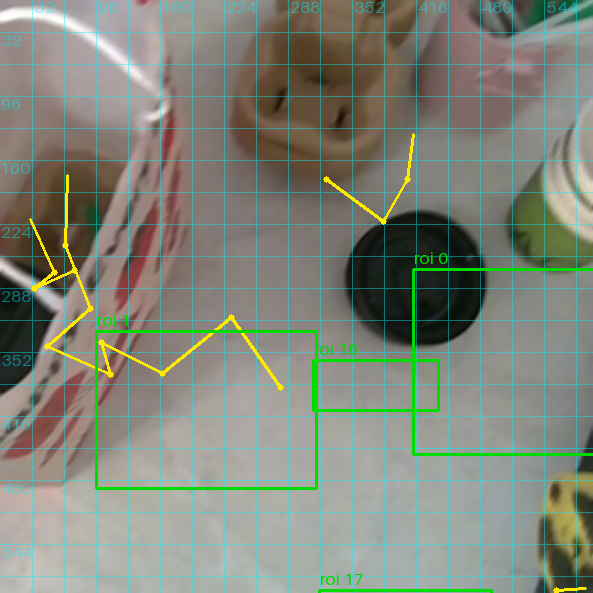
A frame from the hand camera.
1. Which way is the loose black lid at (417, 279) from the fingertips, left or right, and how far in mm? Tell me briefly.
For the loose black lid at (417, 279): 139 millimetres right.
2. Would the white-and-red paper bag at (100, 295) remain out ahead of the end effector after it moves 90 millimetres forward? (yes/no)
Yes.
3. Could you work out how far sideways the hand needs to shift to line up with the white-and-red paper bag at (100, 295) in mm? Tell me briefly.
Estimate: 47 millimetres left.
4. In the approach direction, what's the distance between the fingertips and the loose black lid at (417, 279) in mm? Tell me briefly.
I'd say 370 millimetres.
